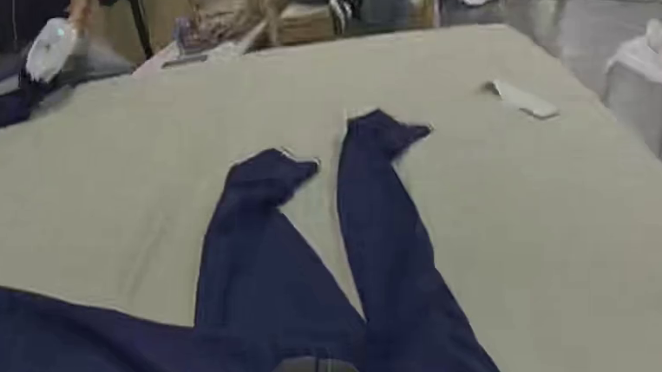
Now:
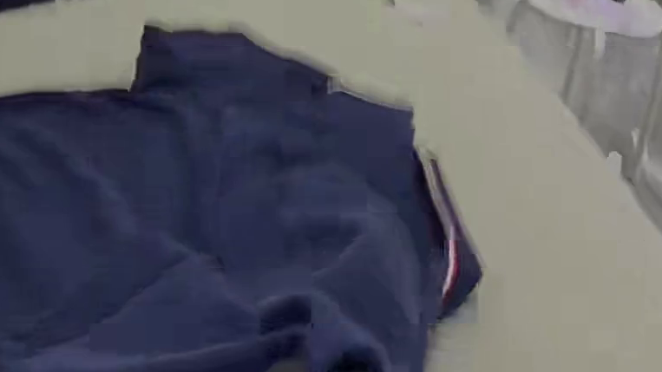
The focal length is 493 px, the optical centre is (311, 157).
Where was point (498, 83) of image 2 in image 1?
[637, 194]
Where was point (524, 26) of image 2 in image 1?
[617, 89]
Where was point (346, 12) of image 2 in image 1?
[447, 110]
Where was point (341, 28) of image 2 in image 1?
[448, 133]
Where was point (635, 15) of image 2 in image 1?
out of view
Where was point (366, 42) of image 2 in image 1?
[481, 151]
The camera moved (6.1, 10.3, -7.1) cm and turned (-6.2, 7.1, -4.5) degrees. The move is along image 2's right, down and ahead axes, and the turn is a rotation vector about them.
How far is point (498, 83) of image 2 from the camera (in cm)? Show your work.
In image 1: (637, 194)
Lens distortion: too large to triangulate
Depth ≈ 56.6 cm
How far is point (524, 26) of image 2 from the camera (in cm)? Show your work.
In image 1: (617, 89)
Lens distortion: too large to triangulate
Depth ≈ 96.8 cm
